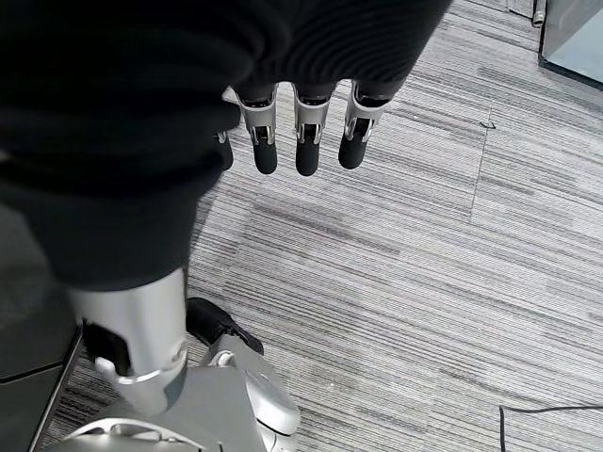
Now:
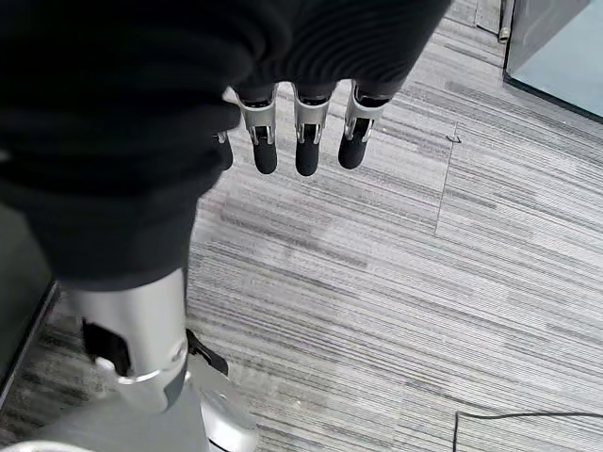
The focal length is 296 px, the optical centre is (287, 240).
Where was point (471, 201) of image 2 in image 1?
[508, 188]
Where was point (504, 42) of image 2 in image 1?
[539, 26]
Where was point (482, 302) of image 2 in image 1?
[520, 290]
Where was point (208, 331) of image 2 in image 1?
[244, 314]
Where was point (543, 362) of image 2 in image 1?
[585, 352]
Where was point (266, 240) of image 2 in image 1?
[297, 228]
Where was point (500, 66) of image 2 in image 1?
[535, 50]
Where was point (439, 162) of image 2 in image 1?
[473, 148]
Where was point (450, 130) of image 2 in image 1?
[484, 116]
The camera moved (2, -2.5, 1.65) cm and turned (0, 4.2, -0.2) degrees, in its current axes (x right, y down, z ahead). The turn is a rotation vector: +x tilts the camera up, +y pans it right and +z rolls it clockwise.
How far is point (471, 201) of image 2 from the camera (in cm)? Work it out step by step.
Match in image 1: (508, 188)
Lens distortion: small
With the camera's turn undone = (508, 188) rotated by (0, -4.2, 0.2) degrees = (476, 191)
Shift in y = 191 - 201 = -10 px
Pixels from centre = 191 - 240 = -49 px
Depth = (focal length * move down - pixels from centre * move ahead) / shift = (296 * (-2.5) - (-49) * 1.65) / (-10) = (-740 - (-80.85)) / (-10) = -659.15 / (-10) = 65.9 cm
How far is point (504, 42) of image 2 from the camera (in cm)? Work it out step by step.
Match in image 1: (539, 26)
Lens distortion: small
With the camera's turn undone = (539, 26) rotated by (0, -4.2, 0.2) degrees = (504, 39)
Shift in y = 39 - 42 = -3 px, too small to triangulate
Depth by eye ~ 74.4 cm
